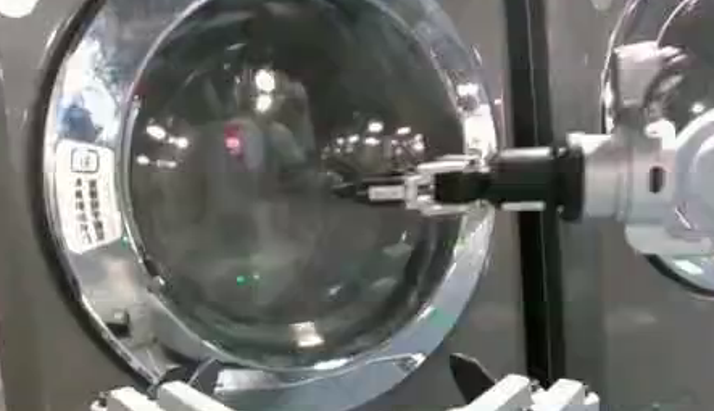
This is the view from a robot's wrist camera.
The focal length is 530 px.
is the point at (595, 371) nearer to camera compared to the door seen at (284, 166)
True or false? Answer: False
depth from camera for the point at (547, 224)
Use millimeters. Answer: 822mm
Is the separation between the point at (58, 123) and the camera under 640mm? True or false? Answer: True
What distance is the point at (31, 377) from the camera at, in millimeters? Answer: 500mm
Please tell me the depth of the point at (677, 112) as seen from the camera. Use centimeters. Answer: 93.6cm
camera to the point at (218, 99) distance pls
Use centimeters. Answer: 60.1cm
